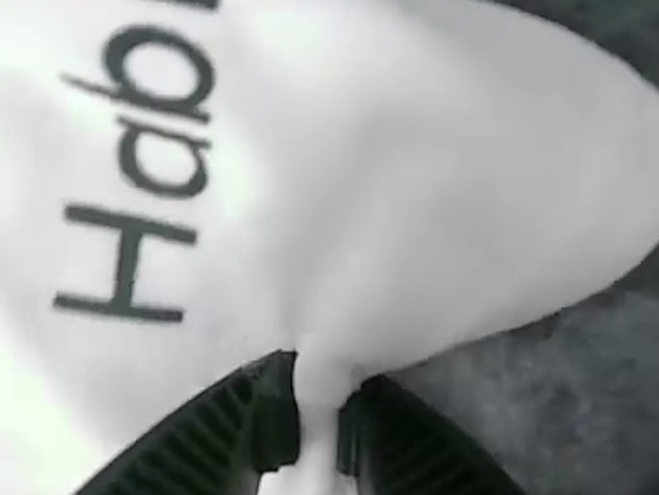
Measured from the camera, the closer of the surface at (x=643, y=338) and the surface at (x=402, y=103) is the surface at (x=402, y=103).
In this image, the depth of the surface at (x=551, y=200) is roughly 105 millimeters.
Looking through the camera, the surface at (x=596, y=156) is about 101 millimeters away.
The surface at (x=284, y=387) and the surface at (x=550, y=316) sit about 46 millimeters from each other.
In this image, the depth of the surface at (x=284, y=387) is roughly 120 millimeters.
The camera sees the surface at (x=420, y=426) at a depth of 111 millimeters.
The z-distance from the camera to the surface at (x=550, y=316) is 124 millimeters.
